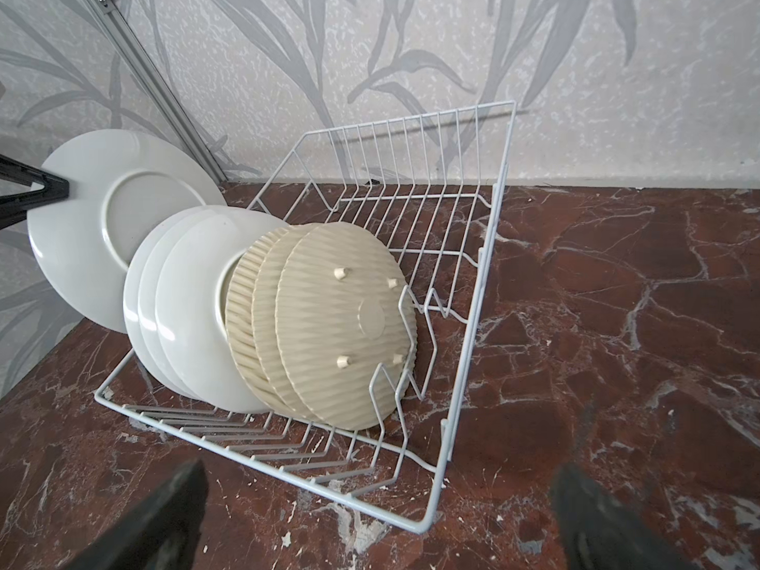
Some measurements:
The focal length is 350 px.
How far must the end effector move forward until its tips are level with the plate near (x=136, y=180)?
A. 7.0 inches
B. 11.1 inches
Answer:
B
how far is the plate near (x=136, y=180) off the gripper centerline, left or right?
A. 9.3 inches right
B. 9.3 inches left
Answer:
B
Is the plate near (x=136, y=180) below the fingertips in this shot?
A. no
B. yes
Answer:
A
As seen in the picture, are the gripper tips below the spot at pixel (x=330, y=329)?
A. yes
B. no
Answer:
A
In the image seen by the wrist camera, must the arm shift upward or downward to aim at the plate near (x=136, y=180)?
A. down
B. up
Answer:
B
